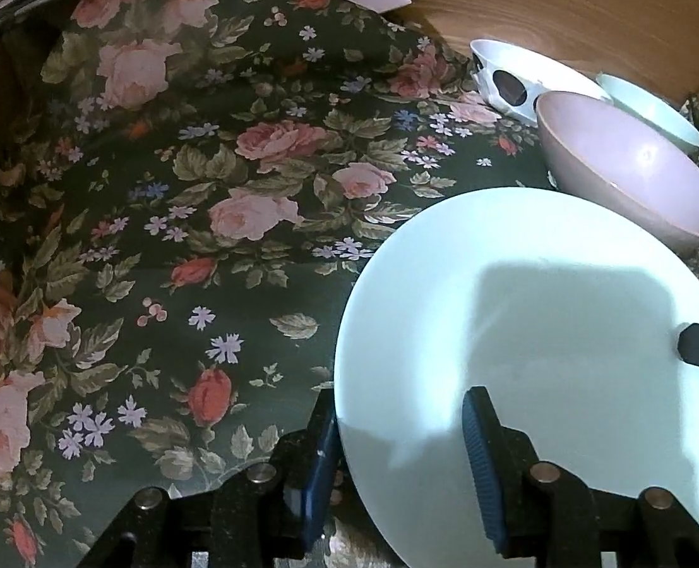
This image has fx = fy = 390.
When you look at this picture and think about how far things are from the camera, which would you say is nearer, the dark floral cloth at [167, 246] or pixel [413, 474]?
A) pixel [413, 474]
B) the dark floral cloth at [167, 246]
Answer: A
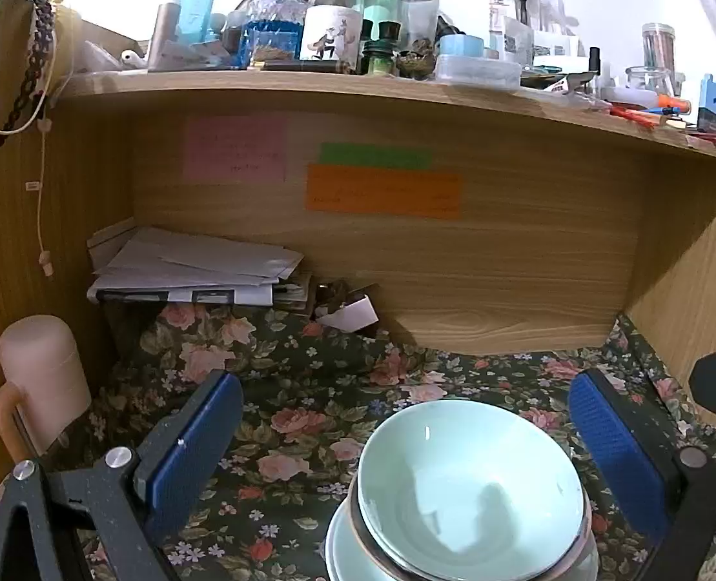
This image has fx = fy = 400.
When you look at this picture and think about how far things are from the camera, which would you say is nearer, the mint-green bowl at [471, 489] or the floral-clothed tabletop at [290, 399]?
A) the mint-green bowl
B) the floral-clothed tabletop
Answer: A
